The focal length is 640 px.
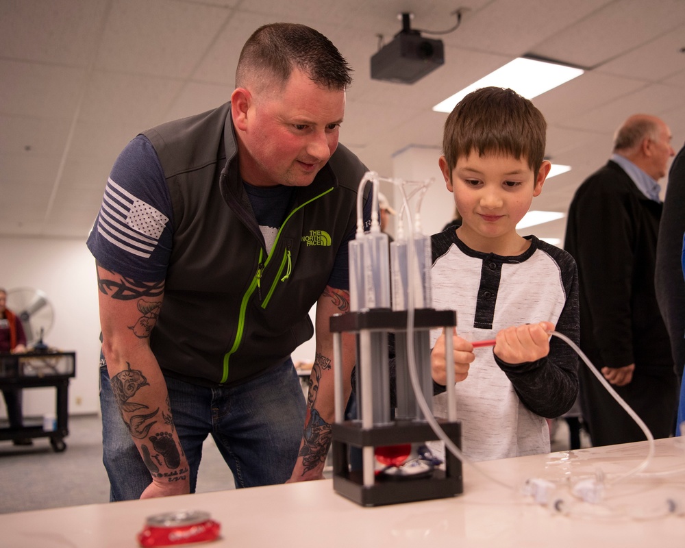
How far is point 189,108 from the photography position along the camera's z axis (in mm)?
4770

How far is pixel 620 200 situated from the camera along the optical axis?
2.38 meters

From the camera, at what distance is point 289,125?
116cm

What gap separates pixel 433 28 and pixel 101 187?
185 inches

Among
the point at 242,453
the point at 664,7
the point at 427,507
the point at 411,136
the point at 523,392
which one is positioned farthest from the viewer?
the point at 411,136

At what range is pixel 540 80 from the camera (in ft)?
14.2

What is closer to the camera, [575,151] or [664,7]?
[664,7]

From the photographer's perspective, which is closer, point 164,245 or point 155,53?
point 164,245

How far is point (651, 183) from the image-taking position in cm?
260

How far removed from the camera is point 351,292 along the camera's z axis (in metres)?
0.73

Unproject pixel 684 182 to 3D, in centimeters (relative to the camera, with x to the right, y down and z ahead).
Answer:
(89, -24, 166)

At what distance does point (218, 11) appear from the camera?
3.32 m

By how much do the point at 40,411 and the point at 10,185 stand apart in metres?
4.87

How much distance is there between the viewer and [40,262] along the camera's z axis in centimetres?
1057

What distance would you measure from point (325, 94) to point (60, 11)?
2767mm

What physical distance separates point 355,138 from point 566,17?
245 cm

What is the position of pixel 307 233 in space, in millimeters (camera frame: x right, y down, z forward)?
(-72, -85, 1333)

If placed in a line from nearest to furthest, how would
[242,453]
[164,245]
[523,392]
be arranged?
[523,392]
[164,245]
[242,453]

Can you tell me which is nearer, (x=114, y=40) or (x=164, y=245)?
(x=164, y=245)

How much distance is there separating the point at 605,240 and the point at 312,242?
4.74 feet

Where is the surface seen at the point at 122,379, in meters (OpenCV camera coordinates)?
(-0.42, 0.20, 1.24)

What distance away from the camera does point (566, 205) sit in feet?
27.5

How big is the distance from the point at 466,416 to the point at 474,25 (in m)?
3.01
